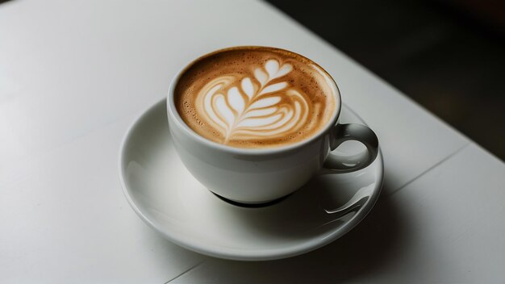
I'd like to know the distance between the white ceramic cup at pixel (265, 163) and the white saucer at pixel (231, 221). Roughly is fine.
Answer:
5 cm
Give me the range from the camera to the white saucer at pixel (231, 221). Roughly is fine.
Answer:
47 cm
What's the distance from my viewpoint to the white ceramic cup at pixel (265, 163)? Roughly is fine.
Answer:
44 cm
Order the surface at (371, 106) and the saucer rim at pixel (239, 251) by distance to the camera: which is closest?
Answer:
the saucer rim at pixel (239, 251)
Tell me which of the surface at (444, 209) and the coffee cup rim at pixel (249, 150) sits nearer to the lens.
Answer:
the coffee cup rim at pixel (249, 150)
